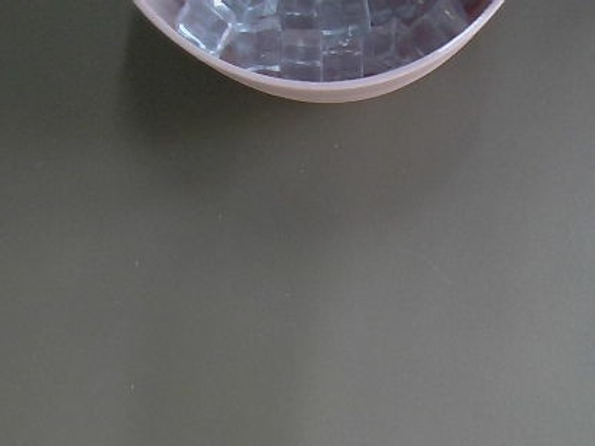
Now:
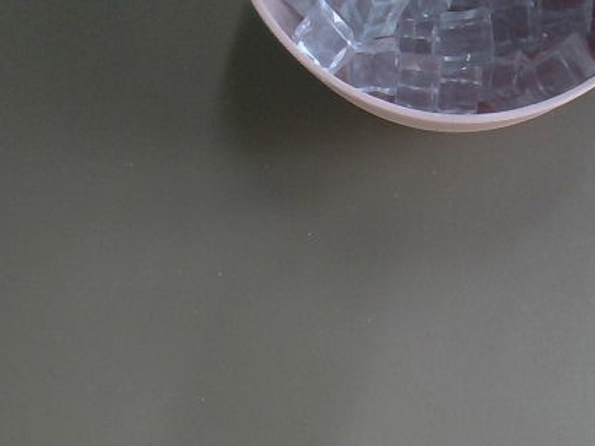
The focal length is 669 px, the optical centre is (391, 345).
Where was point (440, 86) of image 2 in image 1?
[323, 58]
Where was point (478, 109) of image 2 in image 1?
[363, 77]
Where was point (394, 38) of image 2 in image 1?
[277, 16]
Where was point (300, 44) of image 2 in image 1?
[182, 29]
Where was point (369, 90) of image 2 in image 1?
[255, 69]
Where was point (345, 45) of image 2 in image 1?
[226, 27]
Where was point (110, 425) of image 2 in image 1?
[43, 420]
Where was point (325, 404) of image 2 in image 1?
[252, 380]
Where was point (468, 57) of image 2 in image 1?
[349, 29]
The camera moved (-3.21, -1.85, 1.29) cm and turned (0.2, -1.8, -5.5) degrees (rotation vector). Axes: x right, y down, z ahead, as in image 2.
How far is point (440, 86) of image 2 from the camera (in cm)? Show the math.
Match in image 1: (323, 58)
Lens distortion: small
Without the rotation = (323, 58) rotated by (-0.2, 1.8, 5.5) degrees = (372, 57)
Disparity in x = 372 - 440 = -68 px
Pixels from centre = 372 - 391 = -19 px
Depth = (focal length · move right - pixels from centre · move ahead) / disparity = (669 · (-3.21) - (-19) · 1.29) / (-68) = (-2147.49 - (-24.51)) / (-68) = -2122.98 / (-68) = 31.2 cm
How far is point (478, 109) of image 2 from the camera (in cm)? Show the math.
Match in image 1: (363, 77)
Lens distortion: small
Without the rotation = (363, 77) rotated by (-0.2, 1.8, 5.5) degrees = (410, 79)
Disparity in x = 410 - 478 = -68 px
Pixels from centre = 410 - 391 = 19 px
Depth = (focal length · move right - pixels from centre · move ahead) / disparity = (669 · (-3.21) - 19 · 1.29) / (-68) = (-2147.49 - 24.51) / (-68) = -2172 / (-68) = 31.9 cm
